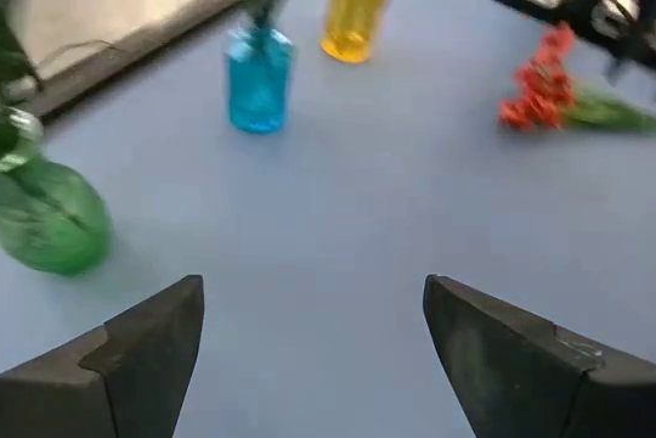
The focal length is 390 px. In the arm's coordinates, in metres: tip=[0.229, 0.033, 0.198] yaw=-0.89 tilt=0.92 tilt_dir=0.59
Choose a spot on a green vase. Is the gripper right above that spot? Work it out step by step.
Green vase: at (49, 218)
Where the gripper would land: (259, 402)
Offset right in the picture ≈ -0.147 m
Offset up in the picture ≈ 0.096 m
Picture right, in the arm's axes = (cos(yaw), sin(yaw)) = (cos(-0.89), sin(-0.89)) = (0.629, -0.777)
Picture up, in the arm's axes = (-sin(yaw), cos(yaw)) = (0.777, 0.629)
Move = offset right · picture right + offset up · picture up = -0.147 · (0.629, -0.777) + 0.096 · (0.777, 0.629) = (-0.018, 0.175) m
Target = tip + move = (0.229, 0.033) + (-0.018, 0.175) = (0.211, 0.208) m
Length of the move = √((-0.018)² + 0.175²) = 0.176 m
Lined up (within 0.02 m)? 0.176 ≥ 0.02, so no
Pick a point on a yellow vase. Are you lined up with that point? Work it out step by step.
Yellow vase: at (354, 20)
Where the gripper would land: (259, 402)
Offset right in the picture ≈ 0.091 m
Offset up in the picture ≈ 0.396 m
Picture right, in the arm's axes = (cos(yaw), sin(yaw)) = (cos(-0.89), sin(-0.89)) = (0.629, -0.777)
Picture up, in the arm's axes = (-sin(yaw), cos(yaw)) = (0.777, 0.629)
Move = offset right · picture right + offset up · picture up = 0.091 · (0.629, -0.777) + 0.396 · (0.777, 0.629) = (0.365, 0.178) m
Target = tip + move = (0.229, 0.033) + (0.365, 0.178) = (0.594, 0.211) m
Length of the move = √(0.365² + 0.178²) = 0.406 m
Lined up (within 0.02 m)? 0.406 ≥ 0.02, so no
